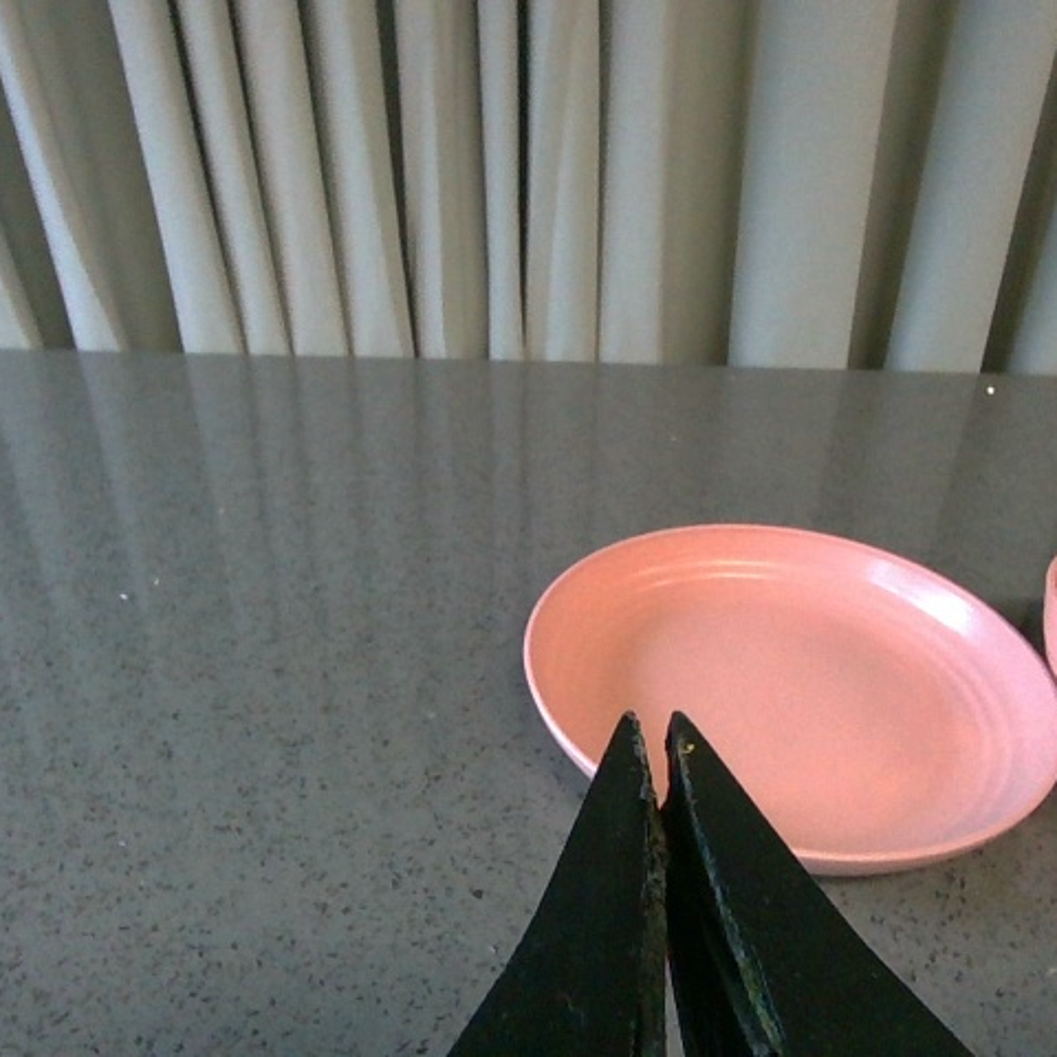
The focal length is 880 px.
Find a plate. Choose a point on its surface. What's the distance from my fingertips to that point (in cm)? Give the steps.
Where the fingertips would meet: at (633, 726), depth ~ 10.2 cm
Plate: at (881, 714), depth ~ 33.4 cm
Ahead = object depth - fingertip depth = 33.4 - 10.2 = 23.2 cm
Right of the fingertips ~ 11.5 cm
Down from the fingertips ~ 4.5 cm
Straight-line distance = sqrt(ahead**2 + right**2 + down**2) = sqrt(23.2**2 + 11.5**2 + 4.5**2) = 26.3 cm
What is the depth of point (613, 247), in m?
0.67
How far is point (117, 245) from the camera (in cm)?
69.4
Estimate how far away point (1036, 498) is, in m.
0.51
